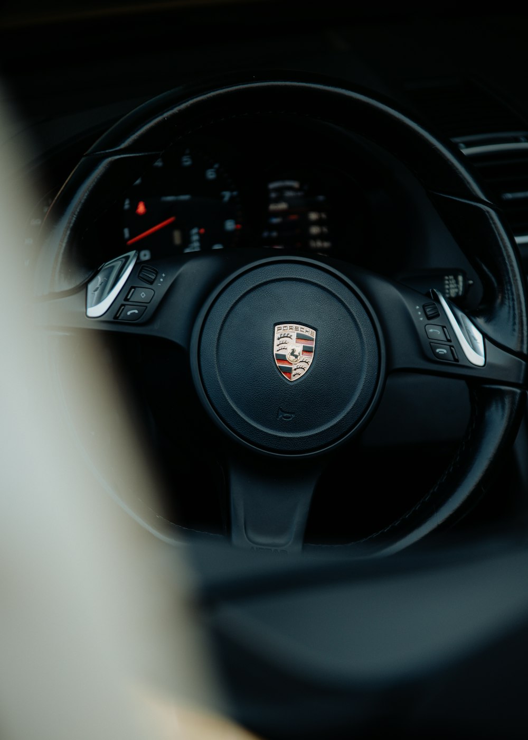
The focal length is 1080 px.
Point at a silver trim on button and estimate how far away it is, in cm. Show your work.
Position in the image: (463, 331)
Endpoints: (433, 288), (483, 364)
Size in the image = √((483 - 433)² + (364 - 288)²) = 91 px
True size ≈ 6.5 cm
Depth = focal length × true size / size in the image = 1080 × 6.5 / 91 = 77.1 cm
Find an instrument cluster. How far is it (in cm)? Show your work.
Position in the image: (245, 198)
Endpoints: (119, 203), (363, 194)
Size in the image = √((363 - 119)² + (203 - 194)²) = 244 px
True size ≈ 23.4 cm
Depth = focal length × true size / size in the image = 1080 × 23.4 / 244 = 103.6 cm
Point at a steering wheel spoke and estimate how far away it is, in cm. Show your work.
Position in the image: (135, 297)
Endpoints: (36, 316), (217, 281)
Size in the image = √((217 - 36)² + (316 - 281)²) = 184 px
True size ≈ 12.9 cm
Depth = focal length × true size / size in the image = 1080 × 12.9 / 184 = 75.7 cm
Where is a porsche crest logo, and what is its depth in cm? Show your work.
Position in the image: (293, 349)
Endpoints: (293, 323), (293, 379)
Size in the image = 379 - 323 = 56 px
True size ≈ 3.9 cm
Depth = focal length × true size / size in the image = 1080 × 3.9 / 56 = 75.2 cm
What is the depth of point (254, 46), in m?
1.010
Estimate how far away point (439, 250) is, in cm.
98.4
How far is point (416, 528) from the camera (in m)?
0.711
